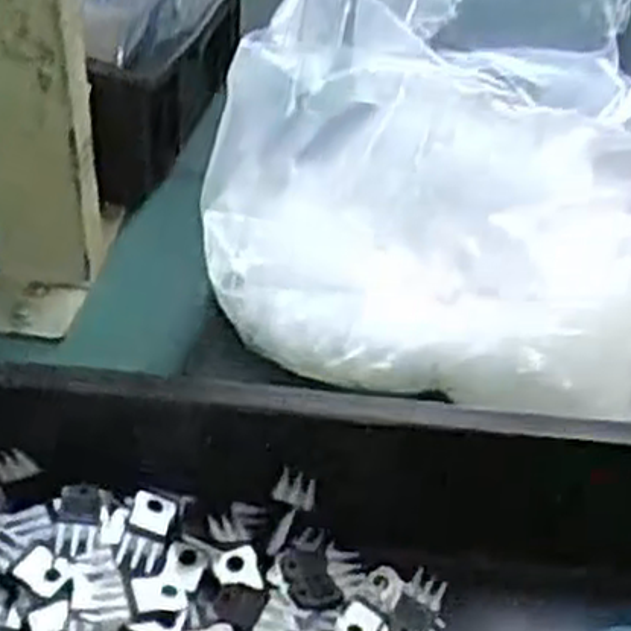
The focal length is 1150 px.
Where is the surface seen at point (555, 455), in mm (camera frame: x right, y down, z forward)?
(91, 53, 432)

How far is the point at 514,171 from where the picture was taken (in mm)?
439

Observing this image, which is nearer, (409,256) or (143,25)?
(409,256)

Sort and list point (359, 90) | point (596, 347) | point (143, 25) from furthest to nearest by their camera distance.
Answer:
point (143, 25) > point (596, 347) > point (359, 90)

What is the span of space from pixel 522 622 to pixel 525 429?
3.19 inches

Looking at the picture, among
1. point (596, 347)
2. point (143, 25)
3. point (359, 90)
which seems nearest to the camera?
point (359, 90)

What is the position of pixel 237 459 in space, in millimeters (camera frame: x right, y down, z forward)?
(-29, 55, 443)

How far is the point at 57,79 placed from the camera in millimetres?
529

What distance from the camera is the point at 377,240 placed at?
457 mm

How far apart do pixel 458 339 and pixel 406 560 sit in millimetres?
97

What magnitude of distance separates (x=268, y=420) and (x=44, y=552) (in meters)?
0.09

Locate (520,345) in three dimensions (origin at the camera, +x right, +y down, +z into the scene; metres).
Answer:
(0.089, 0.013, 0.495)

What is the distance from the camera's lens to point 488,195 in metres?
0.44

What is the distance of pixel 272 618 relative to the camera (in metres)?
0.41

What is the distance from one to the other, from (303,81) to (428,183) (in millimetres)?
66

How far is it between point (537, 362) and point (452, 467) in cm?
7.9

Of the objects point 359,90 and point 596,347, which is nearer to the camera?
point 359,90

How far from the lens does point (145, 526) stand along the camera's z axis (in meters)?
0.43

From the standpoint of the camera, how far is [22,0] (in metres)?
0.51

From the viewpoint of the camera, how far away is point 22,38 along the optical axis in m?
0.52

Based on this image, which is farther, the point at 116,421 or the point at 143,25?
the point at 143,25

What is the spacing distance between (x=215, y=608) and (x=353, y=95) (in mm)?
188

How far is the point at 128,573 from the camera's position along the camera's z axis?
1.353 ft
